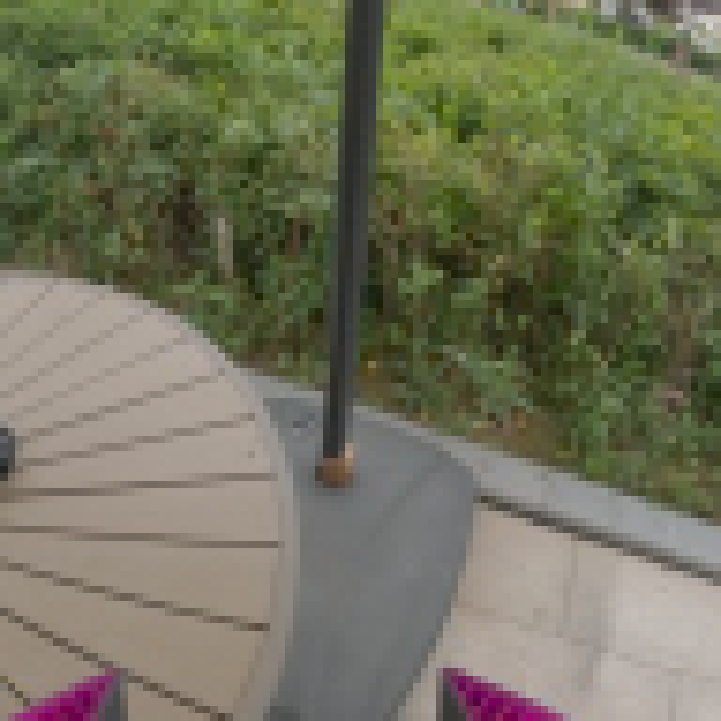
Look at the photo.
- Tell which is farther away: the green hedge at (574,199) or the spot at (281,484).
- The green hedge at (574,199), I'd say.
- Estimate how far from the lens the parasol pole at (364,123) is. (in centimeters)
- The parasol pole at (364,123) sits about 91.0 cm away.
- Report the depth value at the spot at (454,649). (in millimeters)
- Depth: 1264 mm.
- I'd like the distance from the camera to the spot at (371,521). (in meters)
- 1.320 m, roughly.
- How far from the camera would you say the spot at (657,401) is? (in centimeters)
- It's about 168.0 cm away.
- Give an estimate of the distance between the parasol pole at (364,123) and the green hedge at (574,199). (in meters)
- Just about 0.927 m.
